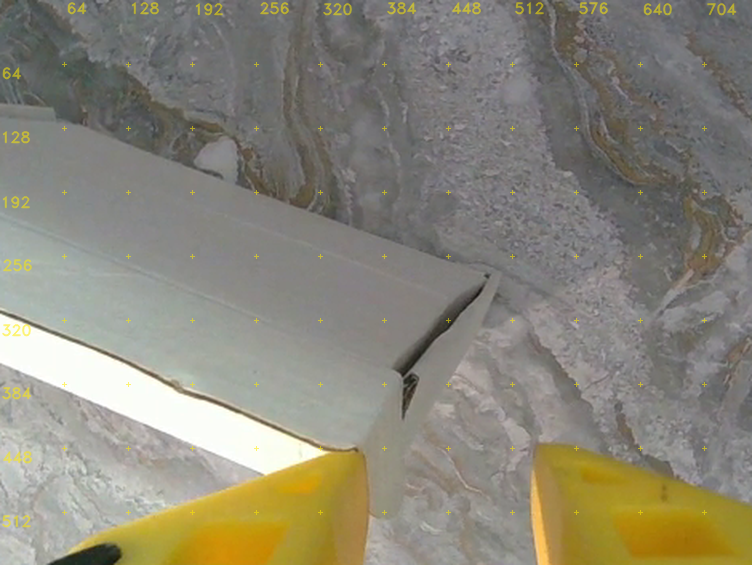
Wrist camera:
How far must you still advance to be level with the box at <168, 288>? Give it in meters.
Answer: Roughly 0.048 metres
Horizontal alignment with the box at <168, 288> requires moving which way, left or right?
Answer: Left
